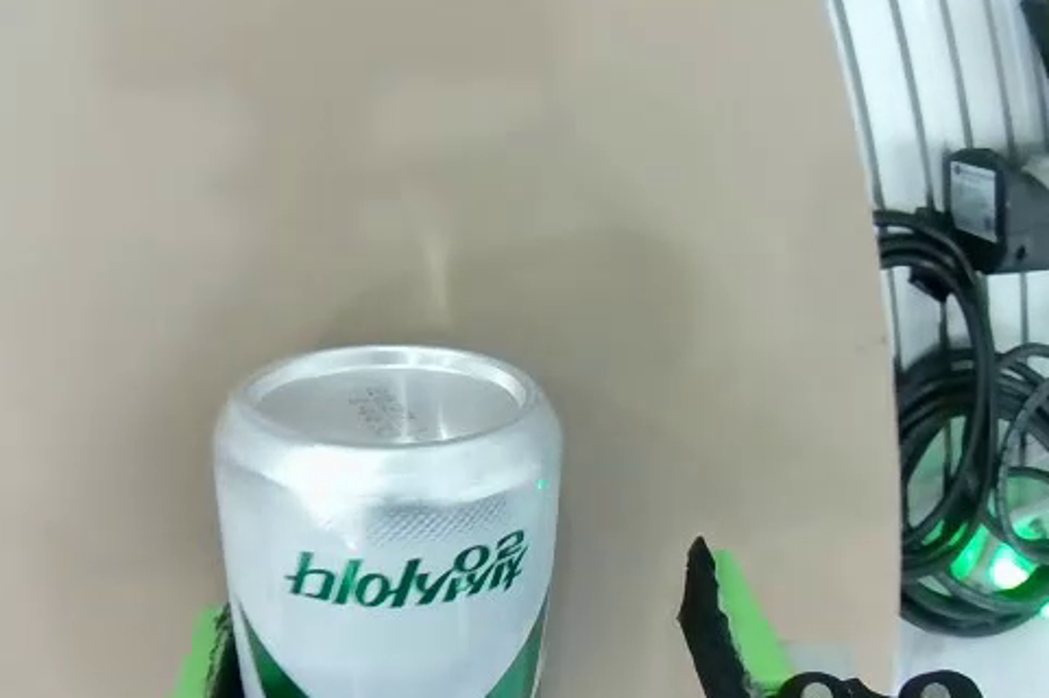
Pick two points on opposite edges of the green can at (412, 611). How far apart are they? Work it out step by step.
Actual span ≈ 4.5 cm
Endpoints: (234, 633), (548, 595)
Apparent span = √((548 − 234)² + (633 − 595)²) = 316 px
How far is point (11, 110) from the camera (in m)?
0.12
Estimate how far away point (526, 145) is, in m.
0.13
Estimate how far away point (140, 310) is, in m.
0.13
